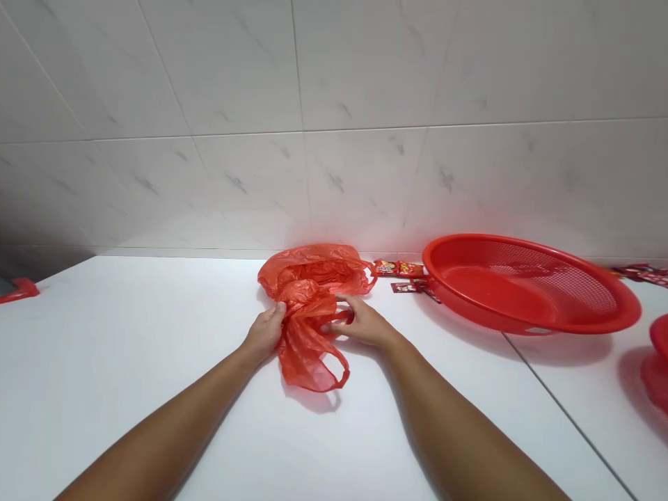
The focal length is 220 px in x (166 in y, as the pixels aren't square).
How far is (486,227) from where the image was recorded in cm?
61.1

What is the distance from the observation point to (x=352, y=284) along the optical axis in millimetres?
582

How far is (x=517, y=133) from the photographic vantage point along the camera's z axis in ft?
1.453

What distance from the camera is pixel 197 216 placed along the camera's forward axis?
623 millimetres

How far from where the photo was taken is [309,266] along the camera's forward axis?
0.597 metres

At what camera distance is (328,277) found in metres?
0.606

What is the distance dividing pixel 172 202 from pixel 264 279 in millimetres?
422

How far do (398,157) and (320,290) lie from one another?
410 mm

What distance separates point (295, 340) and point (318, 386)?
86mm

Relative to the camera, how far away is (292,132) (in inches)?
18.02

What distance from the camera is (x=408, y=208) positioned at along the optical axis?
0.577 metres

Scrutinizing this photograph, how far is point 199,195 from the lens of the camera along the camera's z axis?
0.572 meters

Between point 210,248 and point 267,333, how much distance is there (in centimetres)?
49.1

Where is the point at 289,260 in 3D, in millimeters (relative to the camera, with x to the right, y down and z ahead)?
(-111, 34, 539)

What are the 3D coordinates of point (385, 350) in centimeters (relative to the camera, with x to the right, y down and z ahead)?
(8.3, 21.3, 36.0)

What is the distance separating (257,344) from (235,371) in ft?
0.179

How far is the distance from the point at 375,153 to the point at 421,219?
0.832 feet

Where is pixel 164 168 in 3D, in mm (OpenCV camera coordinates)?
(-429, -275, 529)
